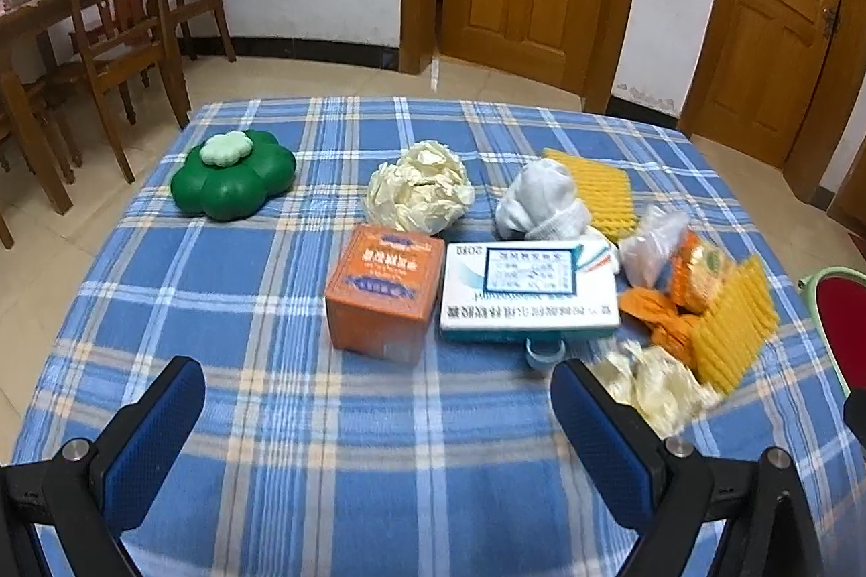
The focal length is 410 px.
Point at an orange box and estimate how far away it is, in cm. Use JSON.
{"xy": [383, 286], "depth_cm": 17.8}
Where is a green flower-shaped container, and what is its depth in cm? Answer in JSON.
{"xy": [230, 193], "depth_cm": 26.3}
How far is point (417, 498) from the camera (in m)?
0.151
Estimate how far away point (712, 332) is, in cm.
15.7
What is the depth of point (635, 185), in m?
0.309
